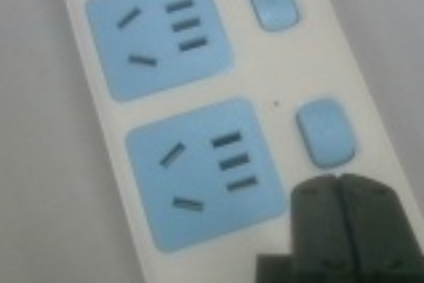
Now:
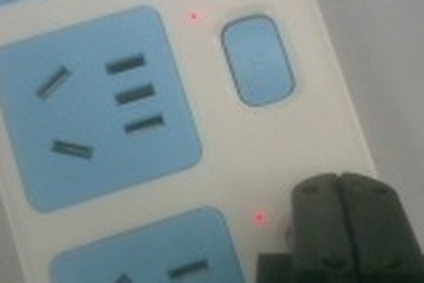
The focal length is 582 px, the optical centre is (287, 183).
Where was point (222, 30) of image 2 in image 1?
out of view
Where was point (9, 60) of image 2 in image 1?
[98, 4]
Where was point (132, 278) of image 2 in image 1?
[185, 145]
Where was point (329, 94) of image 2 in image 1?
[325, 23]
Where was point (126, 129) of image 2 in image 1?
[180, 47]
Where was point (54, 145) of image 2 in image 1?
[129, 58]
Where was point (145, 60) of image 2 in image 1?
[193, 2]
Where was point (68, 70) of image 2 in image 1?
[139, 10]
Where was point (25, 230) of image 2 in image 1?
[108, 115]
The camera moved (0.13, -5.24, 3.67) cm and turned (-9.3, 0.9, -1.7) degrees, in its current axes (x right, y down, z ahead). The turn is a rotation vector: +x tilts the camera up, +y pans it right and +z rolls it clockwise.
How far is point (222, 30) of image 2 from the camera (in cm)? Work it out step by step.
Match in image 1: out of view, so can't triangulate
Estimated depth ~ 11.7 cm
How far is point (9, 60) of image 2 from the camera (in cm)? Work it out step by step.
Match in image 1: (98, 4)
Lens distortion: small
Without the rotation = (98, 4) rotated by (9.3, -0.9, 1.7) degrees = (82, -113)
Shift in y = -113 - 60 = -173 px
Pixels from centre = -113 - 183 = -296 px
Depth = (focal length * move down - pixels from centre * move ahead) / shift = (582 * (-5.24) - (-296) * 3.67) / (-173) = (-3049.68 - (-1086.32)) / (-173) = -1963.36 / (-173) = 11.3 cm
